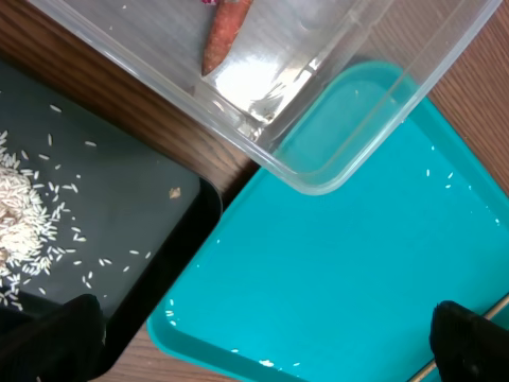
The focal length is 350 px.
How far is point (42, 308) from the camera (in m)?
0.263
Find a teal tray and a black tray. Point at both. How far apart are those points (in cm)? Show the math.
Teal tray: at (320, 275), depth ≈ 33.1 cm
Black tray: at (126, 212), depth ≈ 25.2 cm
Gap in the image plane ≈ 16.7 cm
Depth gap = 33.1 − 25.2 = 7.9 cm
Total distance = √(gap in the image plane² + depth gap²) = √(16.7² + 7.9²) = 18.5 cm
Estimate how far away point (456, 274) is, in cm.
38.8
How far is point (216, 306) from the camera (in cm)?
31.0
